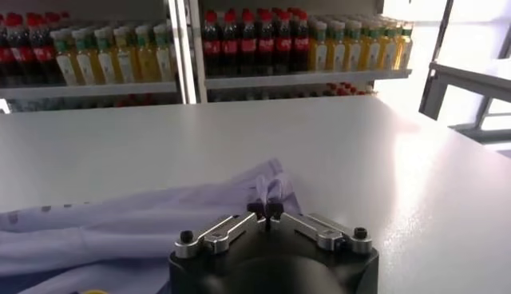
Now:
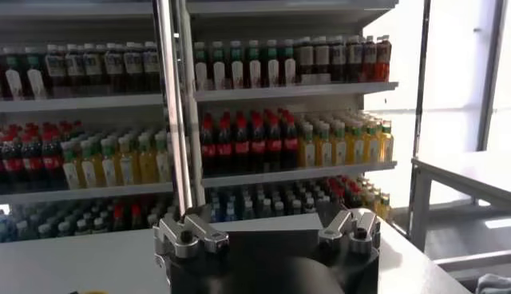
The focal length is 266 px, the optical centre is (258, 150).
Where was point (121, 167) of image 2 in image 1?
[119, 63]
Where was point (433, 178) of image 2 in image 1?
[450, 82]
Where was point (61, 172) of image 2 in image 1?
[55, 66]
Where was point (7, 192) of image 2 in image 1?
[1, 86]
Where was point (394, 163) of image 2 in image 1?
[409, 71]
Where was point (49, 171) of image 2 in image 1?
[42, 64]
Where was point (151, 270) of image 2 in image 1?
[160, 132]
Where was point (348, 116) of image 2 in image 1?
[365, 18]
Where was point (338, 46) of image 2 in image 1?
out of view
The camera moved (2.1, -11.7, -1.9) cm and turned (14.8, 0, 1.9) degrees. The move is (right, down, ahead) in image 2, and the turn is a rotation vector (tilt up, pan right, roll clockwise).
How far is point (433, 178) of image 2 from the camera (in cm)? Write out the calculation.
In image 1: (450, 82)
Lens distortion: small
Without the rotation = (450, 82) rotated by (-14.8, 0, -1.9) degrees = (442, 146)
Disparity in y = 146 - 178 = -32 px
Pixels from centre = 146 - 150 = -4 px
Depth = (focal length · move down - pixels from centre · move ahead) / disparity = (266 · (-11.7) - (-4) · (-1.9)) / (-32) = (-3112.2 - 7.6) / (-32) = -3119.8 / (-32) = 97.5 cm
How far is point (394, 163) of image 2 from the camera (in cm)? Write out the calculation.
In image 1: (409, 71)
Lens distortion: small
Without the rotation = (409, 71) rotated by (-14.8, 0, -1.9) degrees = (401, 137)
Disparity in y = 137 - 163 = -26 px
Pixels from centre = 137 - 150 = -13 px
Depth = (focal length · move down - pixels from centre · move ahead) / disparity = (266 · (-11.7) - (-13) · (-1.9)) / (-26) = (-3112.2 - 24.7) / (-26) = -3136.9 / (-26) = 120.7 cm
